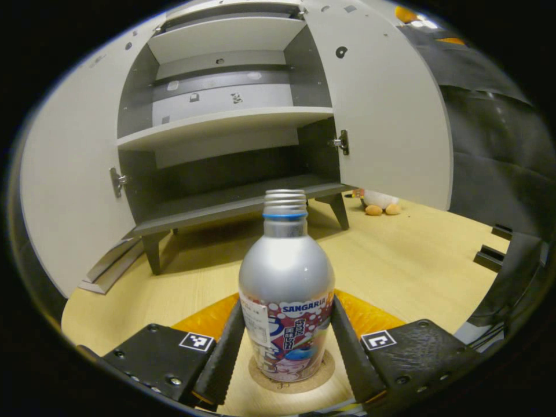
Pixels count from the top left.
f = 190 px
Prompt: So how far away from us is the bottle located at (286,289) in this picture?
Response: I'd say 0.087 metres.

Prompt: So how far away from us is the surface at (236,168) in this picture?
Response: I'd say 0.547 metres.

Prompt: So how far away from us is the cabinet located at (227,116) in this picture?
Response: I'd say 0.280 metres.

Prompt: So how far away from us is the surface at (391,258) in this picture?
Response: I'd say 0.279 metres.

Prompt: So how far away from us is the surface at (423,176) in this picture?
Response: I'd say 0.186 metres.

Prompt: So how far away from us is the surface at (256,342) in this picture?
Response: I'd say 0.096 metres.

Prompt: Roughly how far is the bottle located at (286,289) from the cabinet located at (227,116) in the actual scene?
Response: roughly 0.315 metres

